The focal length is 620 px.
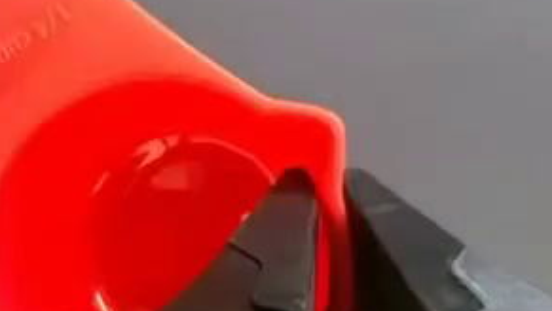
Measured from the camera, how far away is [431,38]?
133mm

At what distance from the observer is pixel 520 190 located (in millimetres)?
135

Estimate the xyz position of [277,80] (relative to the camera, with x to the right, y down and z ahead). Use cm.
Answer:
(0.1, -1.7, 14.1)

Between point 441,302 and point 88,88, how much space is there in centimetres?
7.6

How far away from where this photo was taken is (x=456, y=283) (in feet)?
0.221

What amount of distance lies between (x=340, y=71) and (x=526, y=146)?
0.044 m

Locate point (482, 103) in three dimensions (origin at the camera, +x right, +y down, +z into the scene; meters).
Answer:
(0.045, -0.012, 0.133)

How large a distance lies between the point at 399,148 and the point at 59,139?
72 millimetres

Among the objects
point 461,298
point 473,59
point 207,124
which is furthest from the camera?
point 473,59

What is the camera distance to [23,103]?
0.116 m

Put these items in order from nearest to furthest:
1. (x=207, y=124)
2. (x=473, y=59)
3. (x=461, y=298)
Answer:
1. (x=461, y=298)
2. (x=207, y=124)
3. (x=473, y=59)

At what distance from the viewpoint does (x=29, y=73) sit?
0.380 feet

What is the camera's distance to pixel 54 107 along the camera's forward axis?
4.47 inches

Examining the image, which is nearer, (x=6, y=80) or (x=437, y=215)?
(x=6, y=80)

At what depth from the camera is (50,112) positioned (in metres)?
0.114

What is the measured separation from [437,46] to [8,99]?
0.089m

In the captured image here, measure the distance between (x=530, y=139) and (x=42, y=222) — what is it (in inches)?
4.02

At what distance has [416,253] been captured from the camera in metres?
0.074

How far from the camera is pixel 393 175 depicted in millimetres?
140

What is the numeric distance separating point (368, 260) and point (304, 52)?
6.8 centimetres

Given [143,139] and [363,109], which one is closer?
[143,139]

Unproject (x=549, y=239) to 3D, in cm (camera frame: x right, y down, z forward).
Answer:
(6.0, 1.8, 13.6)
